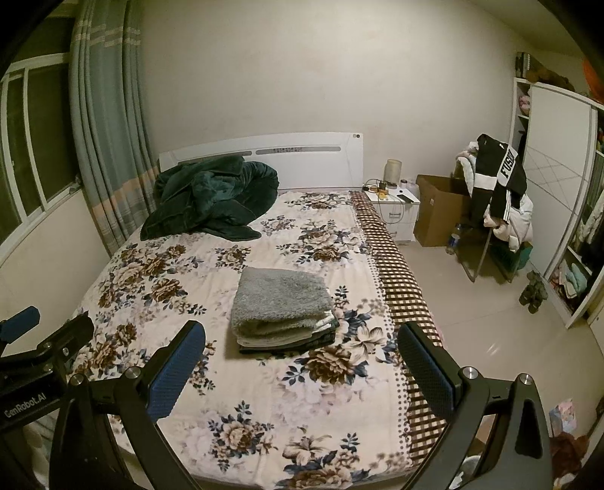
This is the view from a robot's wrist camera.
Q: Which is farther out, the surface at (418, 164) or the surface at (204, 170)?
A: The surface at (418, 164)
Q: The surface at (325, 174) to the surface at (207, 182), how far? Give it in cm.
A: 124 centimeters
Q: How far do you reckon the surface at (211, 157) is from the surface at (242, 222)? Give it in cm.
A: 109 centimeters
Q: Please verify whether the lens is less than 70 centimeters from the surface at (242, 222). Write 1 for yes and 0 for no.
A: 0
